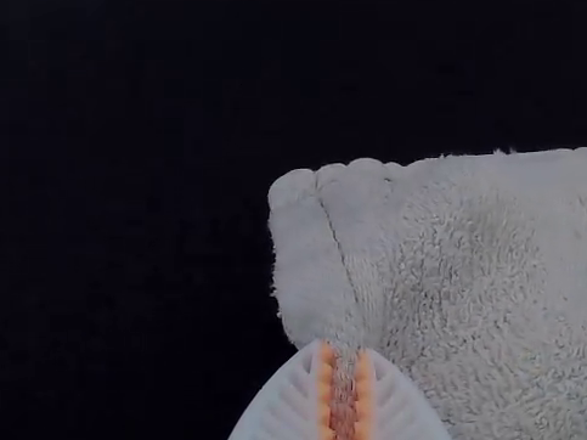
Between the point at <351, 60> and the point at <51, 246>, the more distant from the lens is the point at <351, 60>.
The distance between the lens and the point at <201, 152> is 9 inches.
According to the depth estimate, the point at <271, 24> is 10 inches from the camera.
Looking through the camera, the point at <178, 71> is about 10 inches away.
